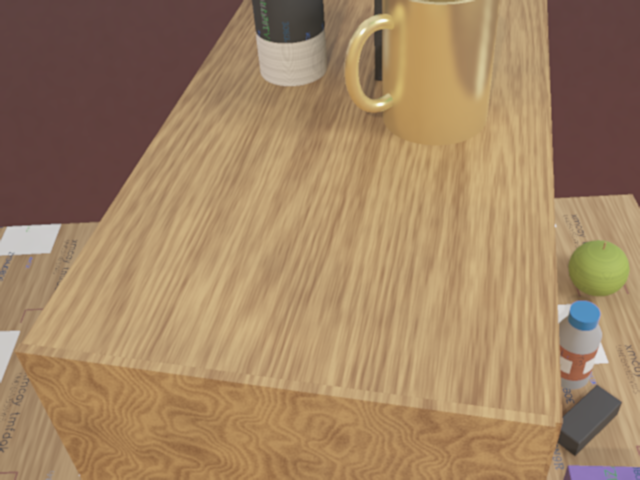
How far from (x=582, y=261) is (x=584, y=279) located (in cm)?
2.1

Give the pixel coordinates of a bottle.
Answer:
(579,344)

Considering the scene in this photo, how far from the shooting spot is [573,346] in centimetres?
75.3

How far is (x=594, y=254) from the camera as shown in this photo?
33.91 inches

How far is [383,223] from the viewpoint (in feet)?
1.628

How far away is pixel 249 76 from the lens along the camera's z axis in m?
0.654

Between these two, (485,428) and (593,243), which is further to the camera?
(593,243)

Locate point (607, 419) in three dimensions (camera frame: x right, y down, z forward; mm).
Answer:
(293, 183, 749)

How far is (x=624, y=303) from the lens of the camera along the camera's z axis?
88.4 centimetres

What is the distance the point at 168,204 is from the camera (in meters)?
0.525

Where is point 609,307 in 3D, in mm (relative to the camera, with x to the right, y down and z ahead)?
(347, 81, 881)

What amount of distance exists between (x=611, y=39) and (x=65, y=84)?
209.7cm

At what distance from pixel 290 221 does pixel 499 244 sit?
0.140 metres

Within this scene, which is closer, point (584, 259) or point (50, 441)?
point (50, 441)

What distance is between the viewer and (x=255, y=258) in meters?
0.478

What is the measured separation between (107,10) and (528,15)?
2.928 metres

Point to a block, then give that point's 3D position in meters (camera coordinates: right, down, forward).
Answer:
(587, 419), at (0.270, 0.181, 0.741)

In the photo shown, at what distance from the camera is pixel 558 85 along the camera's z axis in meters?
2.595

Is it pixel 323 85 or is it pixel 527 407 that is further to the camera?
pixel 323 85
